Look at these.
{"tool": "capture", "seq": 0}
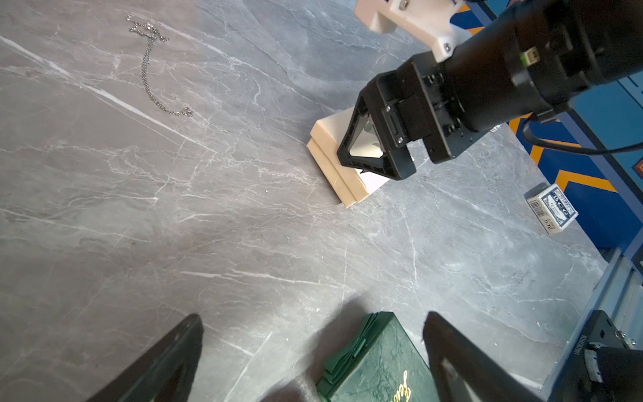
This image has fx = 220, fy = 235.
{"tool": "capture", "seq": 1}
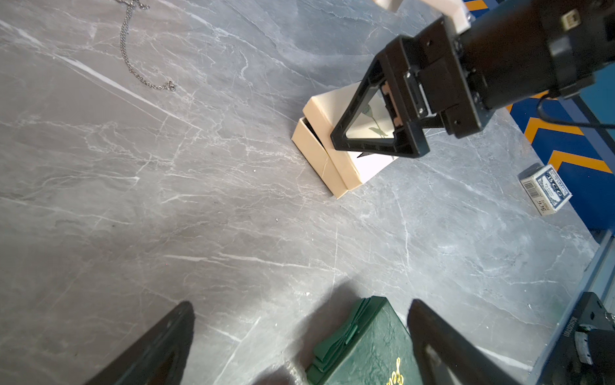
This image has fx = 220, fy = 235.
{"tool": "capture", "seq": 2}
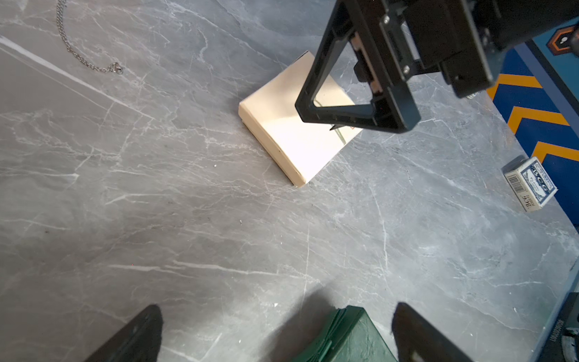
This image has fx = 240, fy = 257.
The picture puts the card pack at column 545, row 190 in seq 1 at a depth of 39 cm.
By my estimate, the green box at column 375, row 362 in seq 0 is 18 cm from the camera.
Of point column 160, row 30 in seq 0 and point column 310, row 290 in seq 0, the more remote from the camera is point column 160, row 30 in seq 0.
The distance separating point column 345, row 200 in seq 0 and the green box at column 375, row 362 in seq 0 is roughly 14 cm.
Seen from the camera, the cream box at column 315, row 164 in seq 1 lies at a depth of 24 cm.
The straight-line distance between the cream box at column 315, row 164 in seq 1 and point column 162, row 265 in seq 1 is 16 cm.
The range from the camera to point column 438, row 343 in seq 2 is 8 cm.
